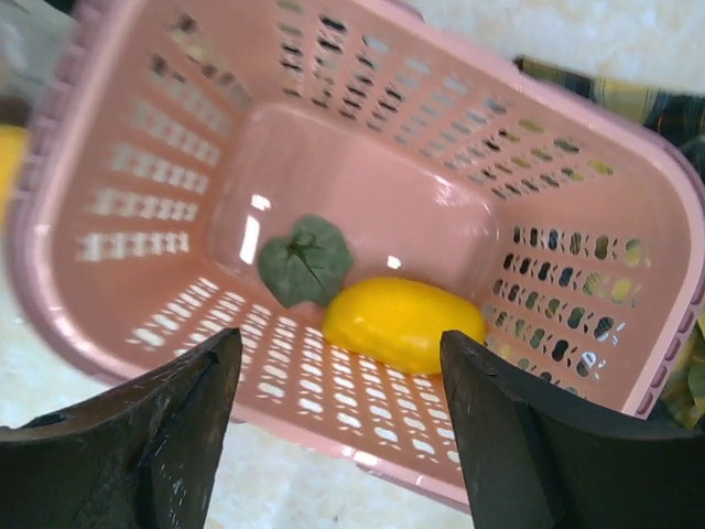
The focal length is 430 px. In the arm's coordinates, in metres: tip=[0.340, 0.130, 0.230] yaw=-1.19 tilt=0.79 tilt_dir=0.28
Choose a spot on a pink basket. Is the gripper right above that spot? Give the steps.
Pink basket: pixel (194, 127)
Spot straight below the gripper: (318, 269)
Gap right in the image ≈ -0.079 m
Gap up in the image ≈ 0.094 m
Image right, in the arm's axes = (cos(yaw), sin(yaw)) = (cos(-1.19), sin(-1.19)) = (0.372, -0.928)
Image up, in the arm's axes = (-sin(yaw), cos(yaw)) = (0.928, 0.372)
Move = gap right × image right + gap up × image up = -0.079 × (0.372, -0.928) + 0.094 × (0.928, 0.372) = (0.058, 0.108) m
New position = tip + move = (0.340, 0.130) + (0.058, 0.108) = (0.398, 0.238) m
Length of the move = √(0.058² + 0.108²) = 0.123 m
Lined up (within 0.02 m)? 0.123 ≥ 0.02, so no
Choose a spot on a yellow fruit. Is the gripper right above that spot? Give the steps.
Yellow fruit: pixel (390, 320)
Spot straight below the gripper: (318, 269)
Gap right in the image ≈ 0.050 m
Gap up in the image ≈ -0.032 m
Image right, in the arm's axes = (cos(yaw), sin(yaw)) = (cos(-1.19), sin(-1.19)) = (0.372, -0.928)
Image up, in the arm's axes = (-sin(yaw), cos(yaw)) = (0.928, 0.372)
Move = gap right × image right + gap up × image up = 0.050 × (0.372, -0.928) + (-0.032) × (0.928, 0.372) = (-0.011, -0.058) m
New position = tip + move = (0.340, 0.130) + (-0.011, -0.058) = (0.329, 0.072) m
Length of the move = √((-0.011)² + (-0.058)²) = 0.059 m
Lined up (within 0.02 m)? 0.059 ≥ 0.02, so no
